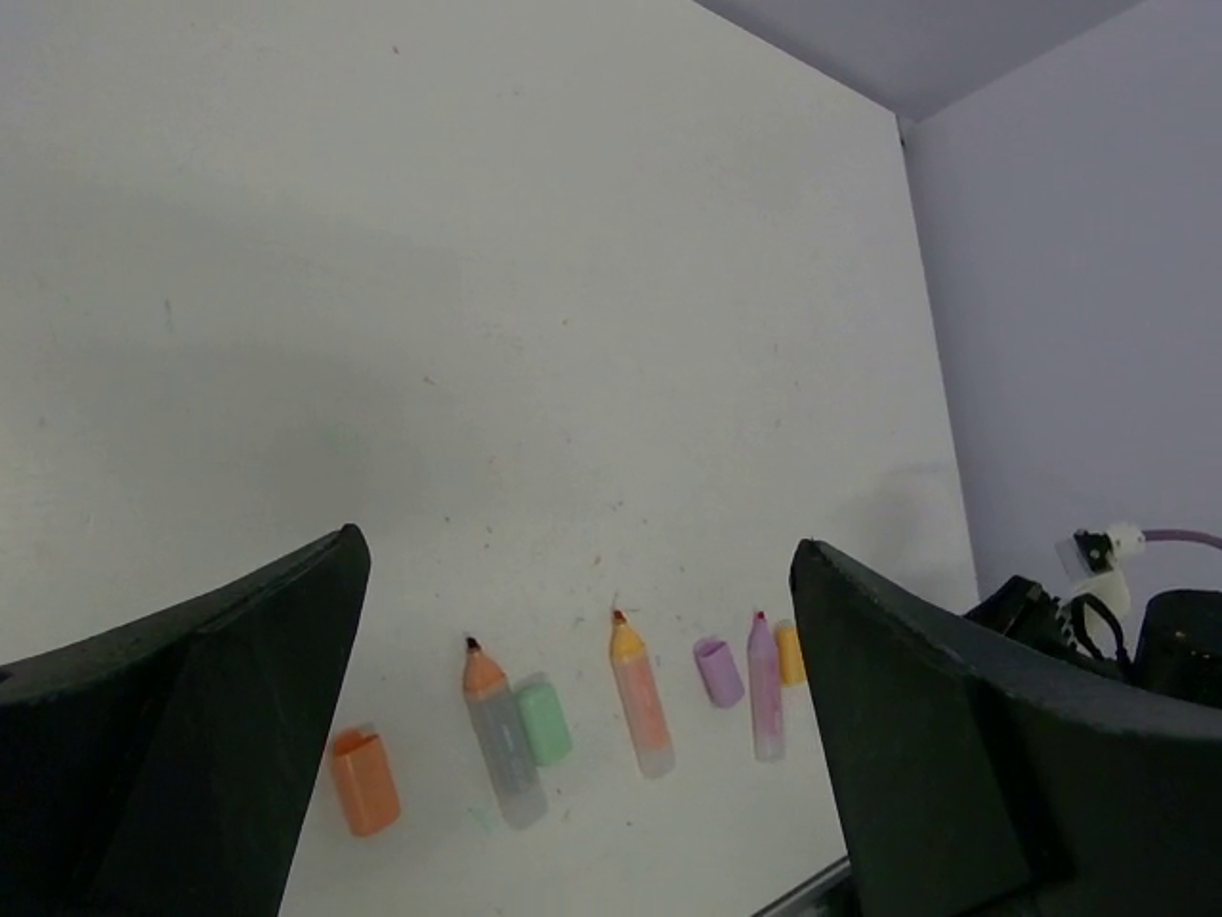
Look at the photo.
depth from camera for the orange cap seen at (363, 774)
About 33.6 cm.
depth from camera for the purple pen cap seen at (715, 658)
About 49.6 cm.
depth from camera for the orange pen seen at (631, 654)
About 45.2 cm.
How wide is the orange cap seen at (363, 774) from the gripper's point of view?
About 2.3 cm.
